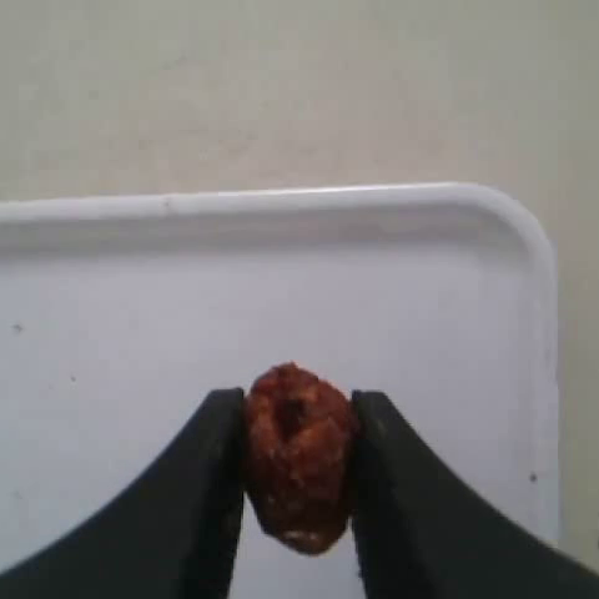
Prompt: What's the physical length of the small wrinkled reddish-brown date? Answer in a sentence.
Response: The longest measurement of the small wrinkled reddish-brown date is around 3.0 centimetres.

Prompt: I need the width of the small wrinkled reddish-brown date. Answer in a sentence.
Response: The physical width of the small wrinkled reddish-brown date comes out to 1.7 centimetres.

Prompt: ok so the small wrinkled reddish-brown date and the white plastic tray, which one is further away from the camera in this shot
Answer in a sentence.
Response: Between the small wrinkled reddish-brown date and the white plastic tray, the object deeper in the scene is the white plastic tray.

